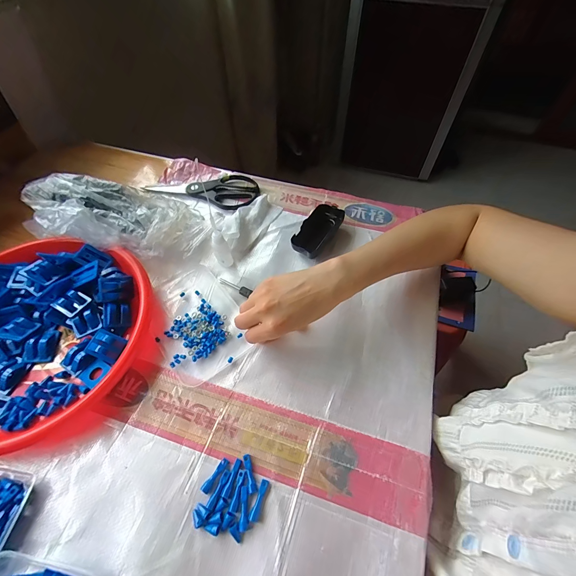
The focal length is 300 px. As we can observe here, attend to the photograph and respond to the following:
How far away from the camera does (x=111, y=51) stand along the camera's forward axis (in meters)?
1.118

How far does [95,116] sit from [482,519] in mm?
1676

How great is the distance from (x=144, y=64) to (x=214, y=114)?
0.320 m

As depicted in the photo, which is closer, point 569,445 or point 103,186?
point 569,445

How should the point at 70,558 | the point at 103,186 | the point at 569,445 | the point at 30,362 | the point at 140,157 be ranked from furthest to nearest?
1. the point at 140,157
2. the point at 103,186
3. the point at 30,362
4. the point at 70,558
5. the point at 569,445

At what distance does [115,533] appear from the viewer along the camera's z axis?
11.97 inches

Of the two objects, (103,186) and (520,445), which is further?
(103,186)

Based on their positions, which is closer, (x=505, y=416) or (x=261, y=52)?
(x=505, y=416)

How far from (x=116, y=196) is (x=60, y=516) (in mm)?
426

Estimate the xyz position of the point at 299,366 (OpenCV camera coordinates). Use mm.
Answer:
(15, 103, 398)

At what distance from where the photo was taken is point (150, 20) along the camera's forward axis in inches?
41.82

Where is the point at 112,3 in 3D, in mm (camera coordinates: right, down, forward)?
(-580, -940, 999)

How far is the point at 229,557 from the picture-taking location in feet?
0.963

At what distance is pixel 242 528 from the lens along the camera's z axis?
0.302 m

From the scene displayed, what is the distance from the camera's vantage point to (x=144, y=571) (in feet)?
0.944

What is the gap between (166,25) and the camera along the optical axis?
1.086 meters

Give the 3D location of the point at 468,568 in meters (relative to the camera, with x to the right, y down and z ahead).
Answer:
(0.175, 0.271, 0.292)

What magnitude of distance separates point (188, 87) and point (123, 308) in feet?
4.112

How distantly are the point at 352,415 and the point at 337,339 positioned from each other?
0.318 ft

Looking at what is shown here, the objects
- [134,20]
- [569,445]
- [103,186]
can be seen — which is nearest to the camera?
[569,445]

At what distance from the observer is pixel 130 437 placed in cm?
35.2

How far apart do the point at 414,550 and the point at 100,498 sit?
1.062ft

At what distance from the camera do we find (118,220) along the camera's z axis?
470 mm
